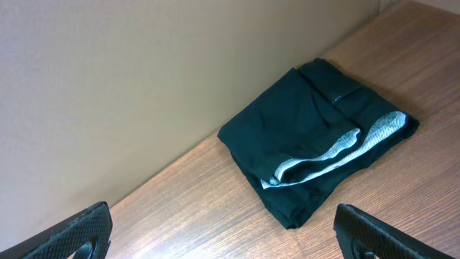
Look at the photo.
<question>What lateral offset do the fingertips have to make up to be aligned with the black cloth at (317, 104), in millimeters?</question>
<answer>170 right</answer>
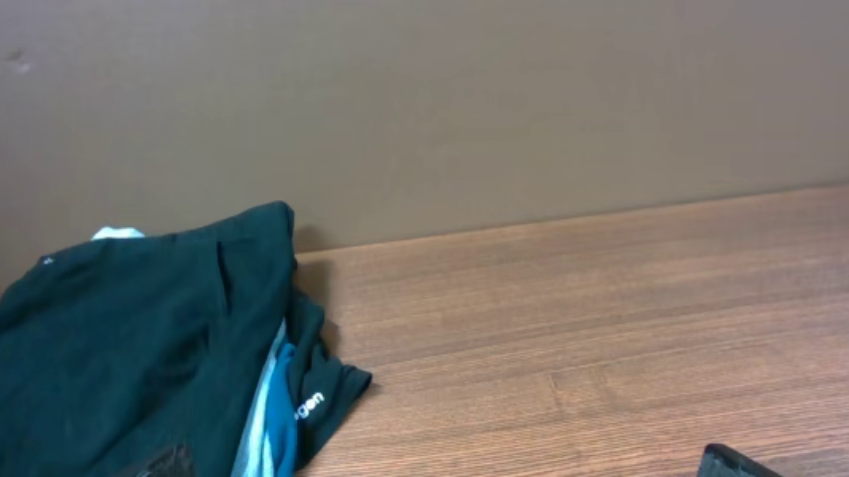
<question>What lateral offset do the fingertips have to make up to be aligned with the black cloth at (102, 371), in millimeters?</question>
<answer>237 left</answer>
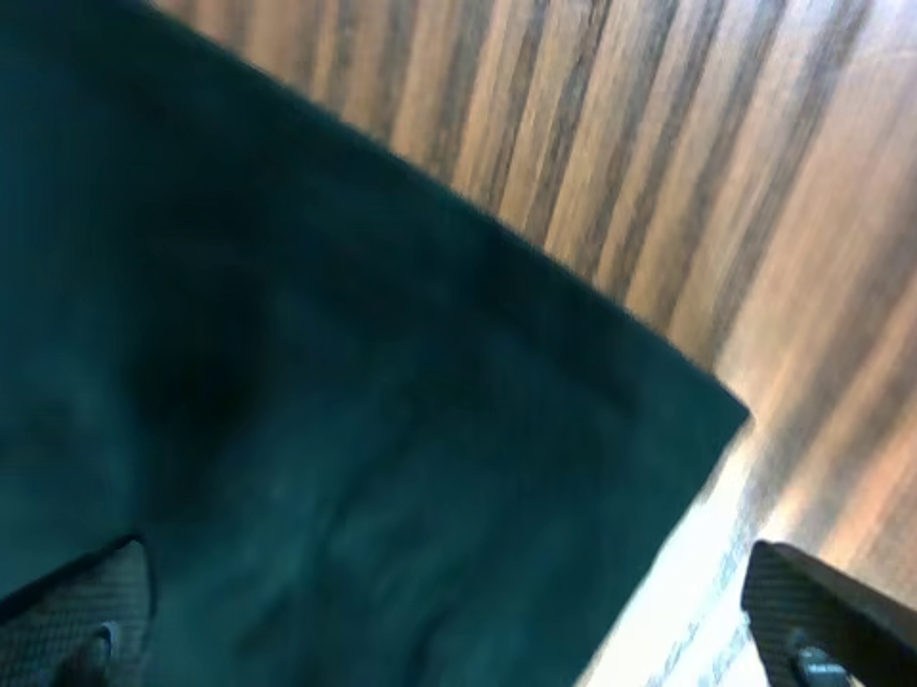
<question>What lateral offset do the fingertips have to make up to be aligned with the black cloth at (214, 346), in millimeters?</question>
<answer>38 left</answer>
